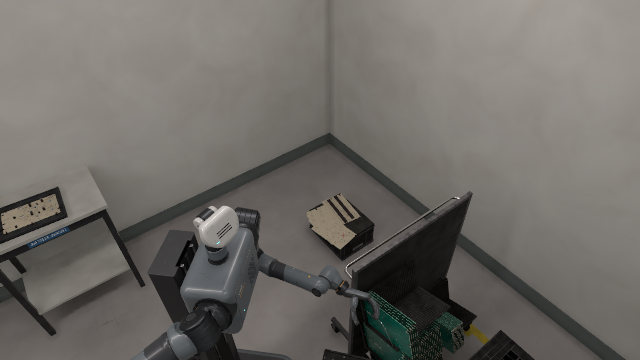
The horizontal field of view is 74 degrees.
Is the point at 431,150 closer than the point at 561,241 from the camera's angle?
No

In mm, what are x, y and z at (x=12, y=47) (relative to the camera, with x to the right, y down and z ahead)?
(-1522, -656, 2094)

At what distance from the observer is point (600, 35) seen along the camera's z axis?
69.06 inches

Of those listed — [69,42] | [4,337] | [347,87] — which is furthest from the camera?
[347,87]

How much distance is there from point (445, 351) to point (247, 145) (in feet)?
6.726

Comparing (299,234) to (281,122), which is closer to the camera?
(299,234)

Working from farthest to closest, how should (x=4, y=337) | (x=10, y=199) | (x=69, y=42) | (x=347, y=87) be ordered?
(x=347, y=87) → (x=4, y=337) → (x=10, y=199) → (x=69, y=42)

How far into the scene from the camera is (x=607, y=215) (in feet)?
6.771

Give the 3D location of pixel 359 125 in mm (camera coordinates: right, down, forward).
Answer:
(324, -447, 3469)

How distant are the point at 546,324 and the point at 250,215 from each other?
2.120m

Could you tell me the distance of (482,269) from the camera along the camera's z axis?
115.12 inches

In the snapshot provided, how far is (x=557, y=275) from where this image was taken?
97.25 inches

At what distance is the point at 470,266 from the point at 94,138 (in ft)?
8.535

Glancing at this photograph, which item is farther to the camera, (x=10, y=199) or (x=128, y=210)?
(x=128, y=210)

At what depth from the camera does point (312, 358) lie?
2.492 meters

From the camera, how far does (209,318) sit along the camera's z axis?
122.9 centimetres

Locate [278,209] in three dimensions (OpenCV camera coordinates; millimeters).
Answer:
(-331, 236, 3378)

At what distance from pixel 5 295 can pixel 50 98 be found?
143.2 cm

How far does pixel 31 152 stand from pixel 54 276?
80.4cm

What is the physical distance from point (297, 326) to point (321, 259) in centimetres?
53.1

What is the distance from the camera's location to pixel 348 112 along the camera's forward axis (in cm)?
351.9

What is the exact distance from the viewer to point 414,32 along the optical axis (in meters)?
2.565

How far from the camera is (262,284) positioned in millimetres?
2870
